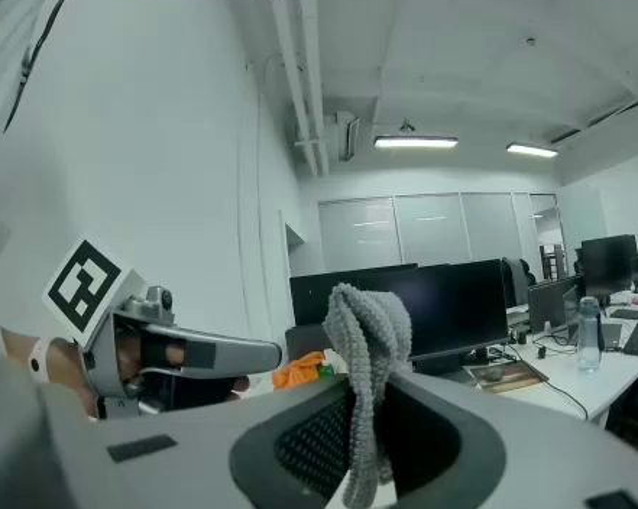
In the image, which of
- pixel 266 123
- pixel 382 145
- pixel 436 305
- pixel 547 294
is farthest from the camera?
pixel 382 145

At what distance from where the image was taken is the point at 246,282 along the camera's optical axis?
48.43 inches

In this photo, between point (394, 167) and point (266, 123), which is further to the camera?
point (394, 167)

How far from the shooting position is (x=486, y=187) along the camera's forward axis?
10.022 ft

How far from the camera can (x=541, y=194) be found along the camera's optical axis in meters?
2.888

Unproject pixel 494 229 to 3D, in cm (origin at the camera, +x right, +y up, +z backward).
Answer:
(293.5, 48.2, -297.9)

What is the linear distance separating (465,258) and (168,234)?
3.661 meters

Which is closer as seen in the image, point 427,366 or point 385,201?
point 427,366

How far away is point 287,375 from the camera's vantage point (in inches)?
26.61

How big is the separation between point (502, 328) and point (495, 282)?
181 mm

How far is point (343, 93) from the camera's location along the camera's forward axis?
259.5 centimetres

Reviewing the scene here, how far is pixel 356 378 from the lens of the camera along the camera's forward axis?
0.080 meters

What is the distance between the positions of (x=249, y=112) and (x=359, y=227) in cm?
220.8

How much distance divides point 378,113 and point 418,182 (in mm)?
1252

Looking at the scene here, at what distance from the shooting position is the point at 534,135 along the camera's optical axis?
2.693 m

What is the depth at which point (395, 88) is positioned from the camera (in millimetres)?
2446

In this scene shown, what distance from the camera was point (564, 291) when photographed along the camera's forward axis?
715 mm

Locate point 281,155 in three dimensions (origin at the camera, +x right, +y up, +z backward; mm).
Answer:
(-459, 1136, -2481)

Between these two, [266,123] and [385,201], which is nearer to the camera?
[266,123]

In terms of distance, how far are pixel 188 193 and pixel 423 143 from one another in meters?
2.883

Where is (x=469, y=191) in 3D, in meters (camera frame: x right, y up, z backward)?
(2.489, 1.122, -3.094)

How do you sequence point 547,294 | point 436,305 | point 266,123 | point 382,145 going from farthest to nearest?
point 382,145 → point 266,123 → point 547,294 → point 436,305

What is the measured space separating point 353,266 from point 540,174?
427.1cm
